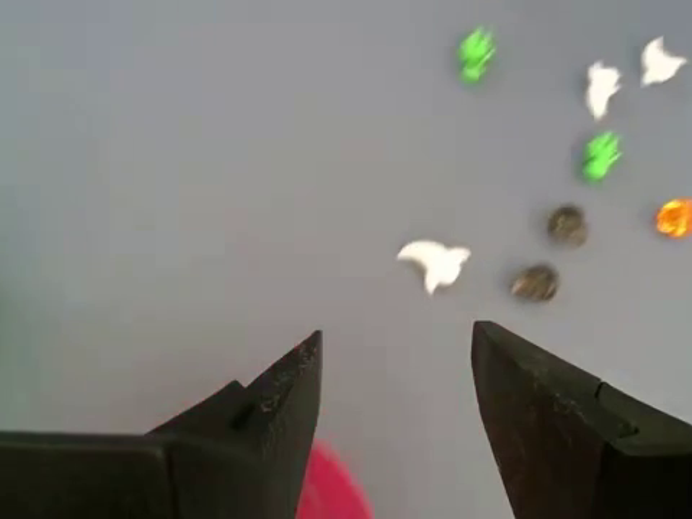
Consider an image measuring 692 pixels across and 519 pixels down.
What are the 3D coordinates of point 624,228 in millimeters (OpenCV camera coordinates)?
(176, -20, 294)

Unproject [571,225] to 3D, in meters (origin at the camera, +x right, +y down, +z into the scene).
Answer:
(0.130, -0.020, 0.269)

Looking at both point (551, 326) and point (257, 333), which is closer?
point (257, 333)

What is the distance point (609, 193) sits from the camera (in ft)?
0.979

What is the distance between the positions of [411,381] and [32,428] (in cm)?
17.0

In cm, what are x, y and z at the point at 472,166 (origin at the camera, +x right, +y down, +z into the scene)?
(7.5, -5.5, 27.9)

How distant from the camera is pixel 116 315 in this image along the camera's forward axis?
211mm

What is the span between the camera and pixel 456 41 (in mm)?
301

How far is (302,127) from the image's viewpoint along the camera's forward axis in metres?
0.258

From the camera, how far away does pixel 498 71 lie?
0.303 m

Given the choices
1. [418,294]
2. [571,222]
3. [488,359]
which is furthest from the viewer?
[571,222]

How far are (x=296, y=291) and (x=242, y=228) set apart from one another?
42 mm

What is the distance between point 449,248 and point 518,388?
7.29 inches

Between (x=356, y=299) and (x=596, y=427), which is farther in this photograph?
(x=356, y=299)

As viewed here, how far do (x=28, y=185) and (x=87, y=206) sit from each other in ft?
0.092

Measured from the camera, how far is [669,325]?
28.3 cm

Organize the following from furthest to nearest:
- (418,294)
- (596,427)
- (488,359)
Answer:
(418,294)
(488,359)
(596,427)

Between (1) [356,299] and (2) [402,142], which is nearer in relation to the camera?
(1) [356,299]

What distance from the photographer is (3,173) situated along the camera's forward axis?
0.215 metres

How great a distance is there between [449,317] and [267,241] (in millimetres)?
104

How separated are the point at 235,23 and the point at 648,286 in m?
0.292

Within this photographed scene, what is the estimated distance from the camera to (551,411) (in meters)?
0.070

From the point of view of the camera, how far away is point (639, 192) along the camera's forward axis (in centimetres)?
30.5
